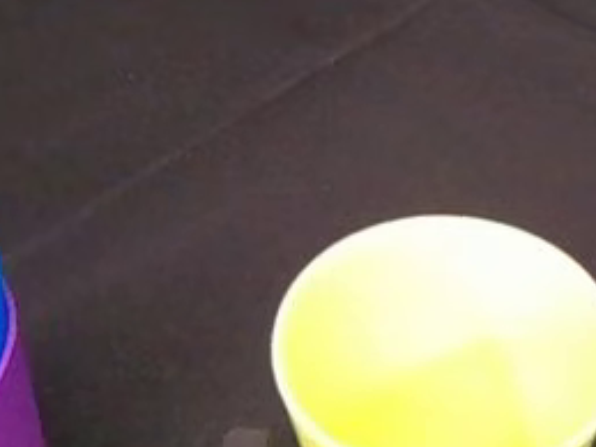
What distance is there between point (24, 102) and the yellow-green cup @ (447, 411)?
0.23 m.

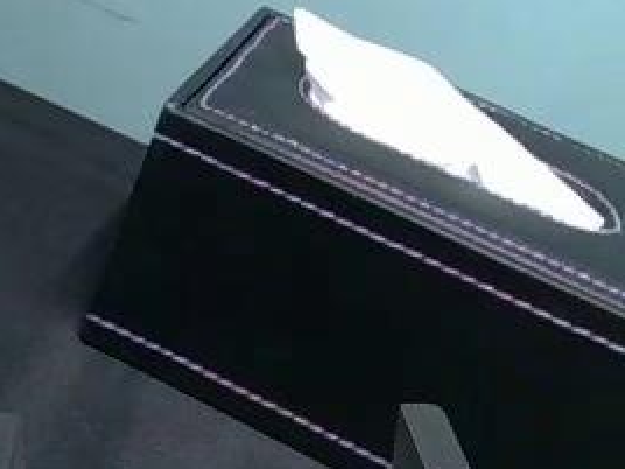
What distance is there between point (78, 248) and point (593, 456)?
0.19 m.

